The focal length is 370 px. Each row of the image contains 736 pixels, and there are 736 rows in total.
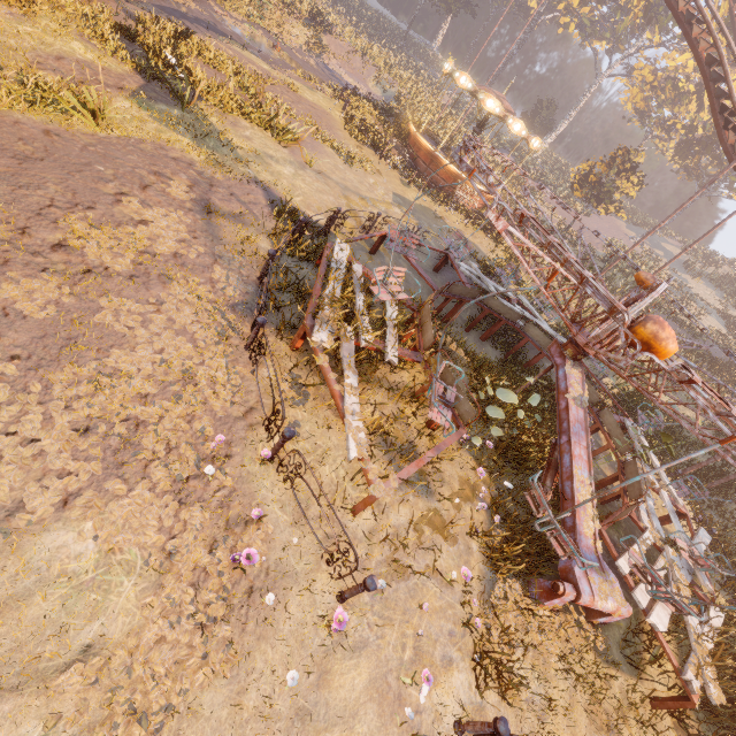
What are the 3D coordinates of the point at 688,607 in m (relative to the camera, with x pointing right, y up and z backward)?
(4.86, -3.64, -5.58)

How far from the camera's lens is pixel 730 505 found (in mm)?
14086

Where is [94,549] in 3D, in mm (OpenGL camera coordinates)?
(-2643, -1752, -3561)

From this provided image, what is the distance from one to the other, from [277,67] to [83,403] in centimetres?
2457

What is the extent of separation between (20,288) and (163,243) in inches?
93.5

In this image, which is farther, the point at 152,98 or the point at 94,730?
the point at 152,98

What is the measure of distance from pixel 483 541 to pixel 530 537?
1.11 m

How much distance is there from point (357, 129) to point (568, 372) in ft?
62.0

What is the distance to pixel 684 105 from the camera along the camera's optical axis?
44812mm

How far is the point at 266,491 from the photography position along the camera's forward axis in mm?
4836

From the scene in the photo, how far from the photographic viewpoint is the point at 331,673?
13.1ft

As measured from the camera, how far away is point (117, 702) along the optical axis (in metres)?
3.03

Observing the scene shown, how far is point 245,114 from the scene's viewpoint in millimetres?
12445

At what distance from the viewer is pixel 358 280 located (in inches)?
316

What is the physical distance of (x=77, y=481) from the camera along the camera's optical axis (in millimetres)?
3787

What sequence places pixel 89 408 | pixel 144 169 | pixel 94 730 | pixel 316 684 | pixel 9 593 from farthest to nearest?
pixel 144 169 > pixel 89 408 > pixel 316 684 > pixel 9 593 > pixel 94 730

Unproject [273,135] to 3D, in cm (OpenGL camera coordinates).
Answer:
(-331, 812, -1284)

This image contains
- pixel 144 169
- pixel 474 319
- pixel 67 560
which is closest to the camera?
pixel 67 560

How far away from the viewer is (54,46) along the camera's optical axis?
29.5 feet

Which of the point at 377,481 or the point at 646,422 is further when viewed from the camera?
the point at 646,422

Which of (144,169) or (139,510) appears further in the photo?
(144,169)

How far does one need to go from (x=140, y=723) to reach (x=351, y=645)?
6.89 feet

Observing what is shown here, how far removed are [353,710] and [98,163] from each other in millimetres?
9784
